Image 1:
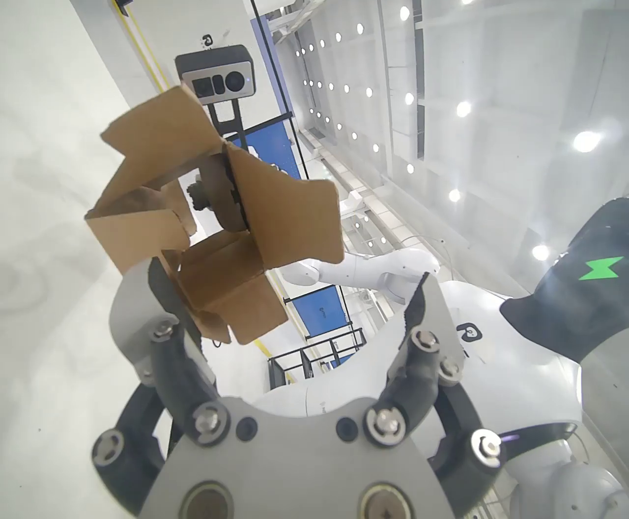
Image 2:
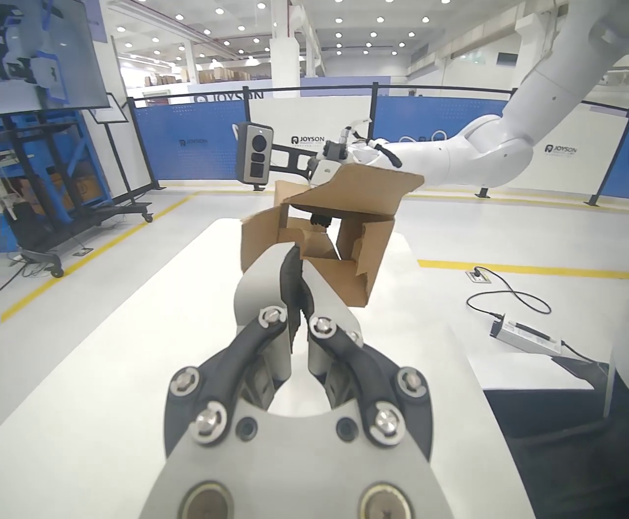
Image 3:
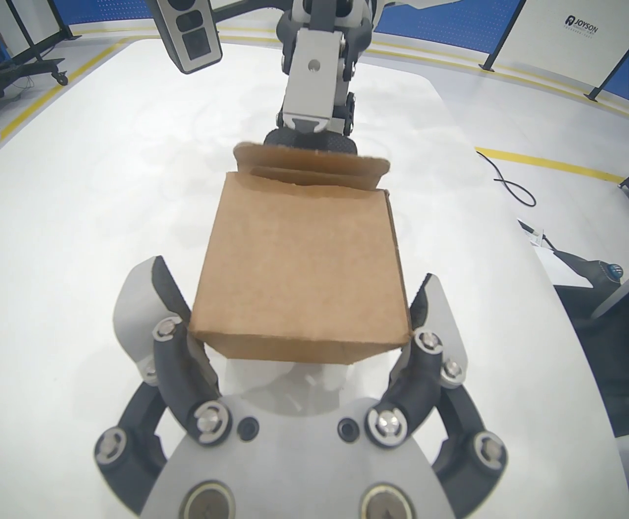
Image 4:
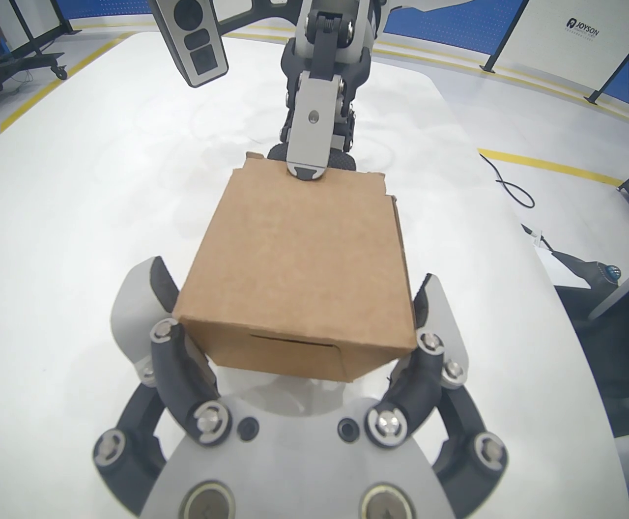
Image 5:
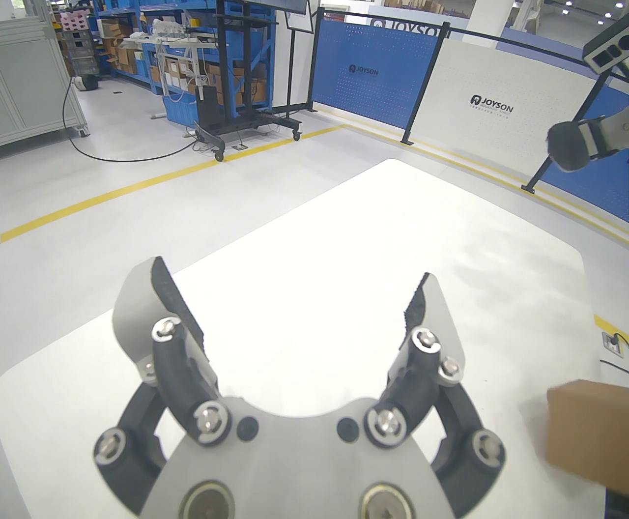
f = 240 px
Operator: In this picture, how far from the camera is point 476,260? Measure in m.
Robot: 0.47m
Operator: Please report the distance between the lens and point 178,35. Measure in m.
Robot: 1.81m
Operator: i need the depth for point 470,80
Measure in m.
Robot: 2.21m
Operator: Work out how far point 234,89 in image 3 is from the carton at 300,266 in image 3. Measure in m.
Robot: 0.37m
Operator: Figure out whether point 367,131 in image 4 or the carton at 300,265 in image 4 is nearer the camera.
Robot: the carton at 300,265 in image 4
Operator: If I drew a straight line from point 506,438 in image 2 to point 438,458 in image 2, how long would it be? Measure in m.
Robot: 0.49m
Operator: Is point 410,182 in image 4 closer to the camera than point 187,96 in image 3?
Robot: yes
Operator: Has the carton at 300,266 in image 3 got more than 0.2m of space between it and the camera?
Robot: no
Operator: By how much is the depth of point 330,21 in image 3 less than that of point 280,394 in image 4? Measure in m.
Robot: 0.04m
